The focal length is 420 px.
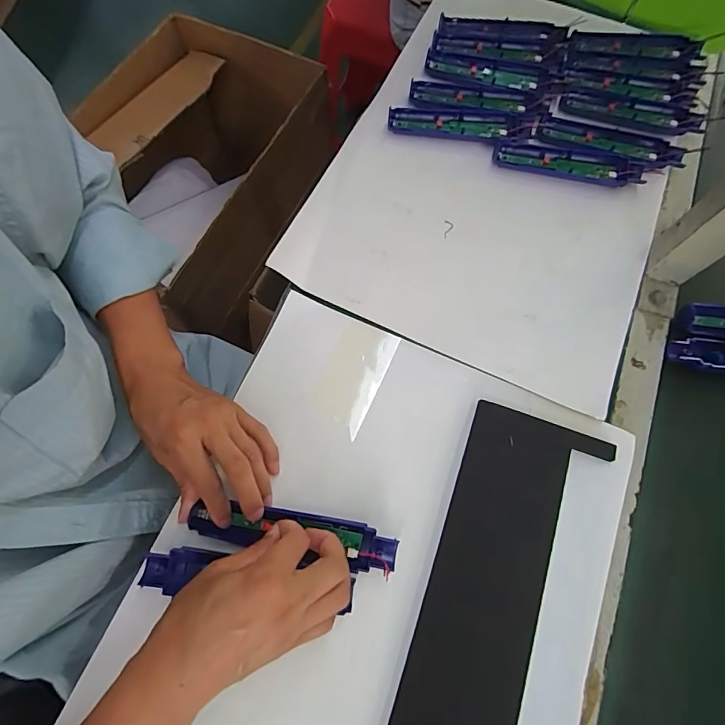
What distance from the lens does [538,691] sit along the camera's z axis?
34.4 cm

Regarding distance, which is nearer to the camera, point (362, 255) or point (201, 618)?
point (201, 618)

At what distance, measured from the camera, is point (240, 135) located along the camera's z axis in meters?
1.11

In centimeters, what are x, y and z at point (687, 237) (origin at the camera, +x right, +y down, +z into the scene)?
(31.4, -12.1, 40.9)

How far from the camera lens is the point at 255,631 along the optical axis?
26.9 centimetres

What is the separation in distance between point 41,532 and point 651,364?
0.56m

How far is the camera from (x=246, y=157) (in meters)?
1.15

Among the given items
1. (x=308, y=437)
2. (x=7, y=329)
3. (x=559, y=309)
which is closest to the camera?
(x=7, y=329)

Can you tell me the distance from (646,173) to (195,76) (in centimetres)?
89.8

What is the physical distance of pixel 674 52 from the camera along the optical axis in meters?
0.57

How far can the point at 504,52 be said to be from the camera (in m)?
0.55

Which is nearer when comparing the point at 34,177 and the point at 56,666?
the point at 34,177

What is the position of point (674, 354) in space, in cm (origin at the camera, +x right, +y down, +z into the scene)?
(32.4, -0.8, 44.0)

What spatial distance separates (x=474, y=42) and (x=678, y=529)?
645 millimetres

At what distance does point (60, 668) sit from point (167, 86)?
100.8cm

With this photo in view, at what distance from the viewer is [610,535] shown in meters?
0.38

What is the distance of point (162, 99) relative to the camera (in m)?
0.89

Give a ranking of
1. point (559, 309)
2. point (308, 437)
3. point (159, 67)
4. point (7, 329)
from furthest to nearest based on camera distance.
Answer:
point (159, 67) → point (559, 309) → point (308, 437) → point (7, 329)

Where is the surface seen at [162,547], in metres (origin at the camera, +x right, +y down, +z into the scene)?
(-0.163, 0.151, 0.346)

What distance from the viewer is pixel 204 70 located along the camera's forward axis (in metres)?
0.91

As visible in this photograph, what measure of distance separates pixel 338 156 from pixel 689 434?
1.650 ft

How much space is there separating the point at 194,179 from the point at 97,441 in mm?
860

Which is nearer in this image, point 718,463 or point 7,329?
point 7,329
